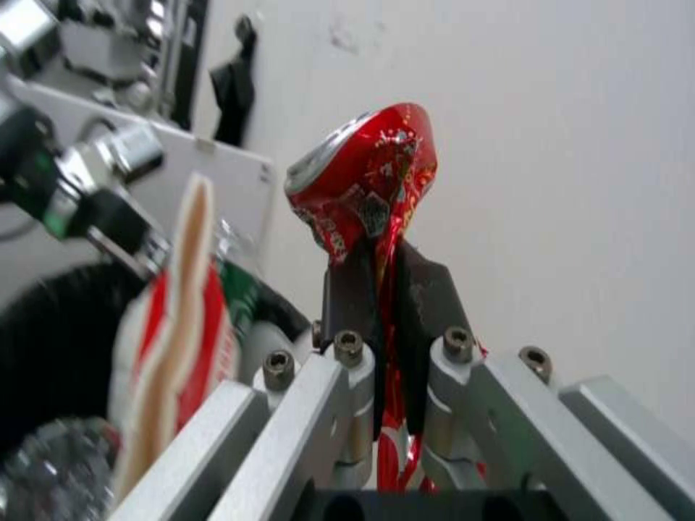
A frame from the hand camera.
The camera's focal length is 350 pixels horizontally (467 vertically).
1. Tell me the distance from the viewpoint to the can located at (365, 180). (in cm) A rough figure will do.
Its depth is about 12 centimeters.
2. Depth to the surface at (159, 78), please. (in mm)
2109 millimeters or so.
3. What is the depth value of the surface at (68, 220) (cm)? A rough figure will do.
The camera is 31 centimeters from the surface at (68, 220).
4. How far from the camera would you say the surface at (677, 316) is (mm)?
I'd say 276 millimeters.
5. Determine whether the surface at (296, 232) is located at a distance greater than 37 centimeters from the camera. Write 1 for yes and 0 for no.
1
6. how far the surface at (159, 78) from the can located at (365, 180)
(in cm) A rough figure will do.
About 243 centimeters, straight-line.
